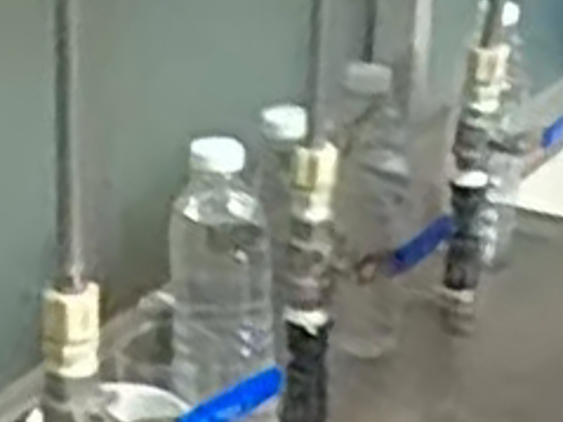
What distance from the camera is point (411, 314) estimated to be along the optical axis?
3.671 feet

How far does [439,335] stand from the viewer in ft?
3.750

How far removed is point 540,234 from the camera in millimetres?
1305

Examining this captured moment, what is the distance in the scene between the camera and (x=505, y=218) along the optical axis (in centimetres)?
127.3

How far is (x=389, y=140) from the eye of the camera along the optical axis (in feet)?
3.535

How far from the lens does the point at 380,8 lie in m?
1.307

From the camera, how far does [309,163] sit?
0.941 meters
